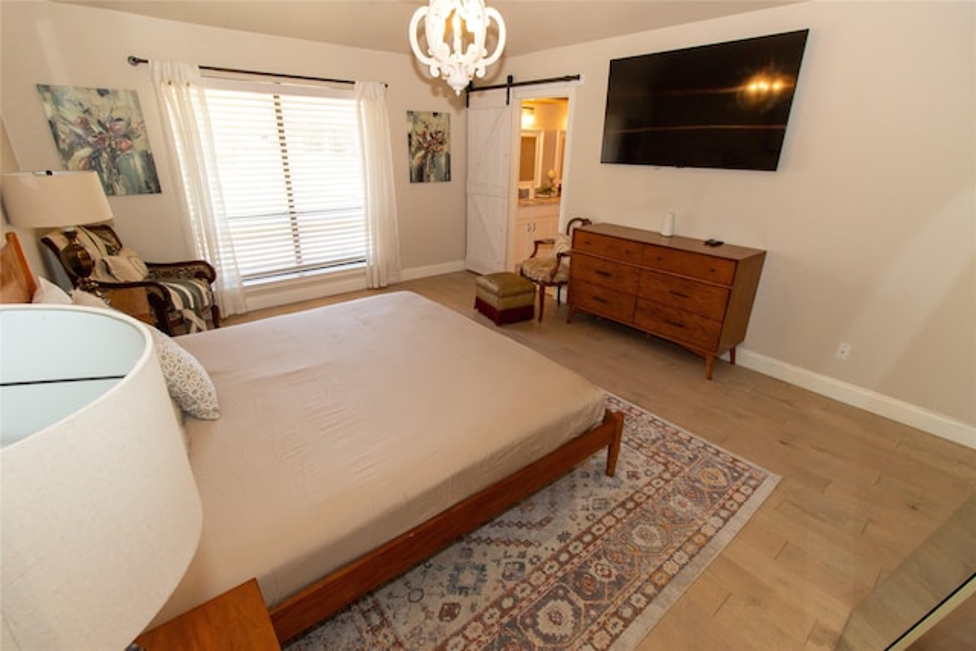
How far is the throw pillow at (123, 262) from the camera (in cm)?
330.0
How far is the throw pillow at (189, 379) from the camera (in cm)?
167.8
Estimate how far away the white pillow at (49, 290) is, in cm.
205.2
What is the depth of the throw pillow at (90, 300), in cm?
209.9
